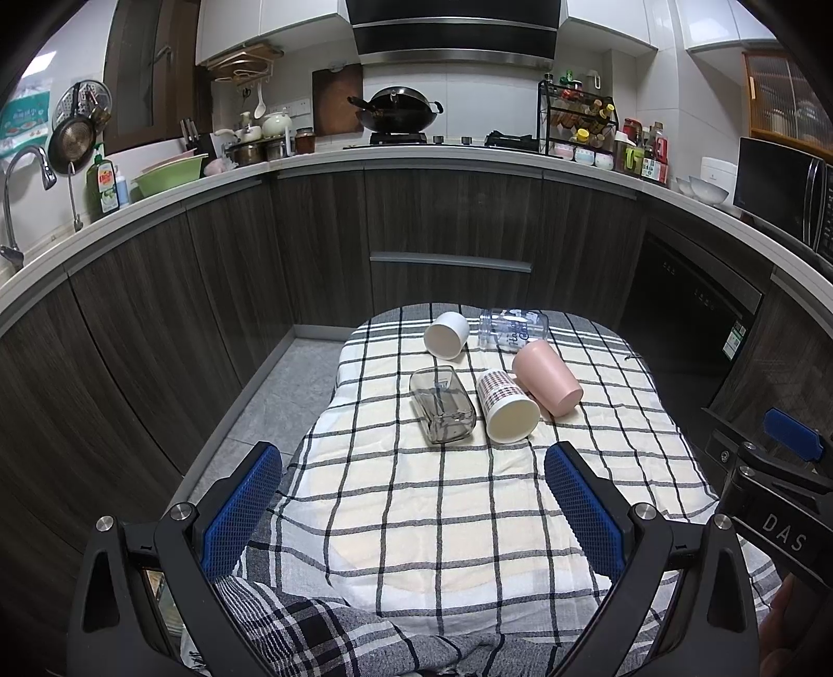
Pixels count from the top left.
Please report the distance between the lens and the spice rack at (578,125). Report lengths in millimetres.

about 1024 millimetres

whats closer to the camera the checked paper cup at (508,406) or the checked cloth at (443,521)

the checked cloth

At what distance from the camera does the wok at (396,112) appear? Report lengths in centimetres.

about 94.4 centimetres

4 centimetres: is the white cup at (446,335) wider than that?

yep

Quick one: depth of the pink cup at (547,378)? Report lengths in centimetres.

about 43.4 centimetres

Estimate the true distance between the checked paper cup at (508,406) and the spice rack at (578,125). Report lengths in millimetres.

about 1416 millimetres

